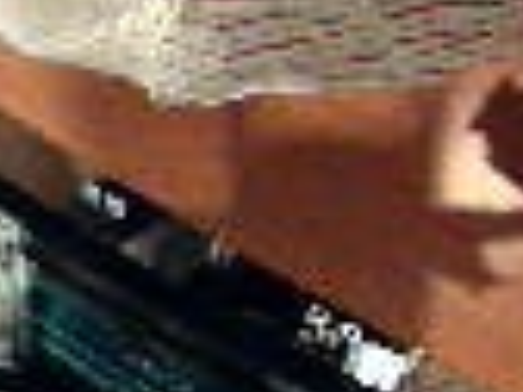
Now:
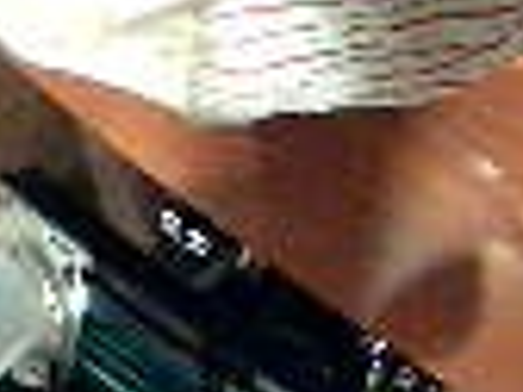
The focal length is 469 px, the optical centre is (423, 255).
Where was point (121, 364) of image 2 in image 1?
[71, 337]
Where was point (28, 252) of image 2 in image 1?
out of view
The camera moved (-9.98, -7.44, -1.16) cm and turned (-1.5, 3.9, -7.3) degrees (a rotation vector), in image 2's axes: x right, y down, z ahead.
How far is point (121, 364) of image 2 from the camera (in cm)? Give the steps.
In image 1: (71, 337)
Lens distortion: too large to triangulate
Estimated depth ≈ 36.8 cm
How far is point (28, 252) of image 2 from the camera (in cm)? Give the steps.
In image 1: out of view, so can't triangulate
Estimated depth ≈ 32.3 cm
